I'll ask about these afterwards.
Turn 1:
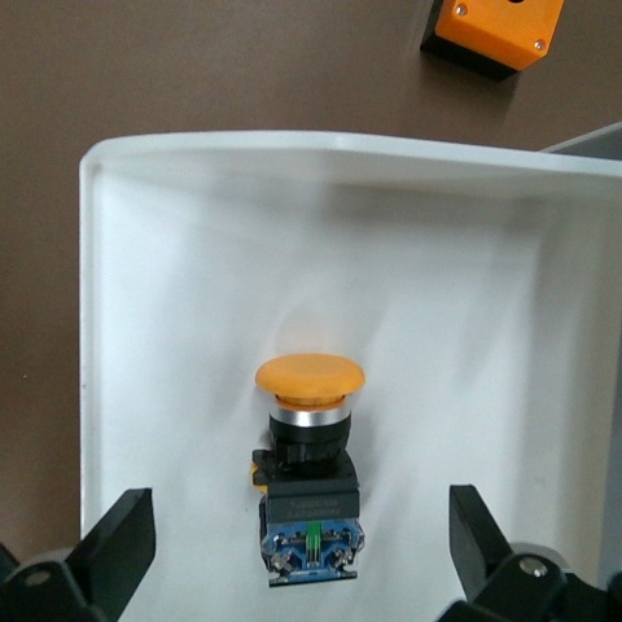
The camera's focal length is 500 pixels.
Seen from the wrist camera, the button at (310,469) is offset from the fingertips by 0.2 cm right.
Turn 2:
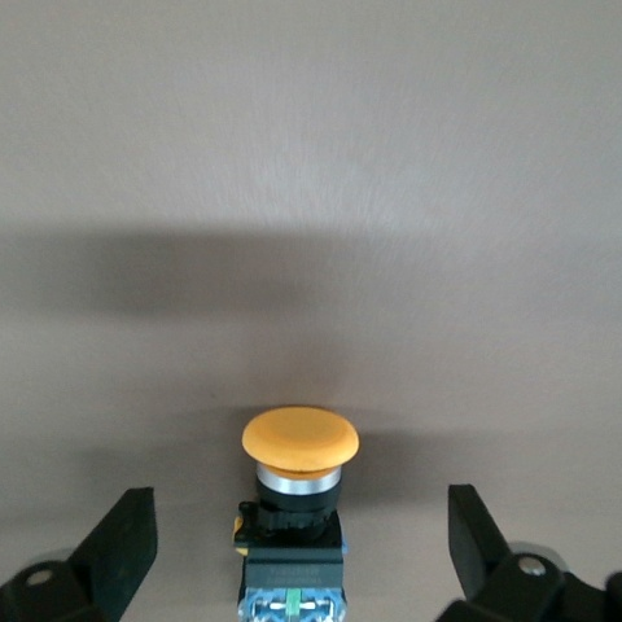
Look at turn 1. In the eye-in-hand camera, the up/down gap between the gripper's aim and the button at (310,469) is 0.3 cm up.
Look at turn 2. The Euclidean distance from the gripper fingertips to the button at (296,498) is 0.6 cm.
